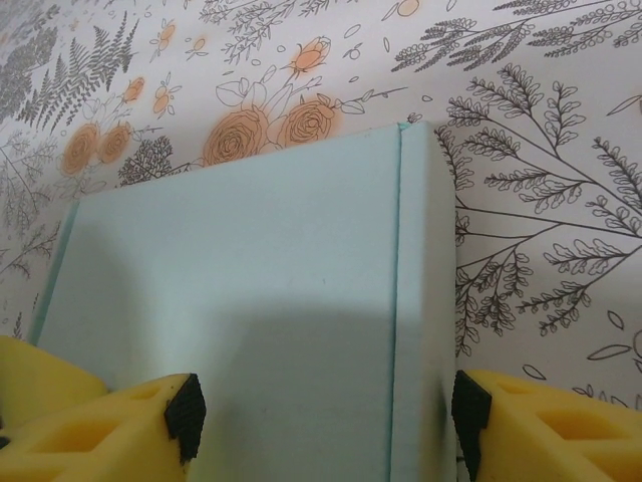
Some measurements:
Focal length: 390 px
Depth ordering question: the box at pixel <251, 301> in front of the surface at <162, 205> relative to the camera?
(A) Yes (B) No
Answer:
(A)
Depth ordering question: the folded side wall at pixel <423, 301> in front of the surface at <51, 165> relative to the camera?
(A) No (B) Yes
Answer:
(B)
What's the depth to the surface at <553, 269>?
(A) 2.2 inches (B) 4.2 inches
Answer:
(B)
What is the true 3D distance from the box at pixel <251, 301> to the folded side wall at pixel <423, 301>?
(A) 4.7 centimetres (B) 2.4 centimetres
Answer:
(A)
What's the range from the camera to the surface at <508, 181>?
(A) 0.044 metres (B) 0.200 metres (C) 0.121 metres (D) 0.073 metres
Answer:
(C)
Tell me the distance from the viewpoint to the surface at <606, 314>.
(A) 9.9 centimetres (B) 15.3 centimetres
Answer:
(A)
